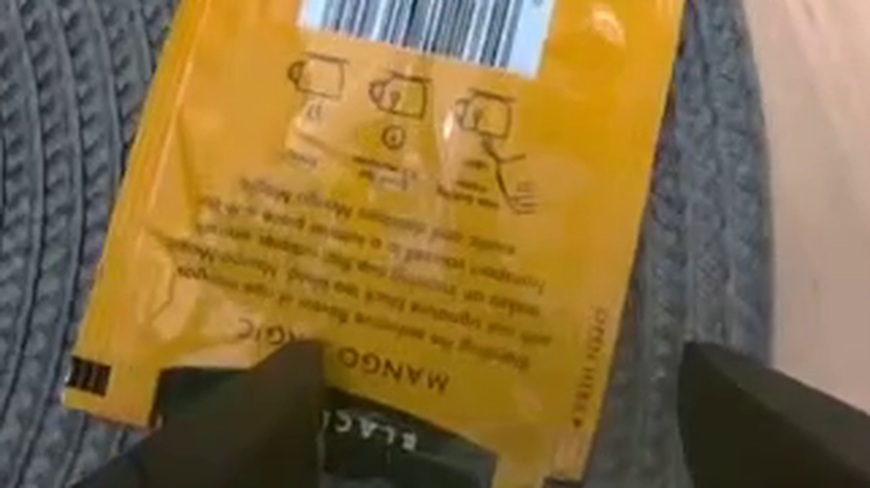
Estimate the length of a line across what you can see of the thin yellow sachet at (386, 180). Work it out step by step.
True size ≈ 6.4 cm
Edges: (144, 120), (635, 243)
Size in pixels = √((635 - 144)² + (243 - 120)²) = 506 px
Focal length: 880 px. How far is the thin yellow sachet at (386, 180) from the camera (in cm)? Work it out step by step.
Depth = focal length · true size / size in pixels = 880 · 6.4 / 506 = 11.1 cm
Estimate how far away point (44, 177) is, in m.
0.12
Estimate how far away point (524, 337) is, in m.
0.10
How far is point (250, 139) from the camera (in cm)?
10.9
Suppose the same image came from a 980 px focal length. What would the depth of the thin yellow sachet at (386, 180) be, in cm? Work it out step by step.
Depth = focal length · true size / size in pixels = 980 · 6.4 / 506 = 12.4 cm
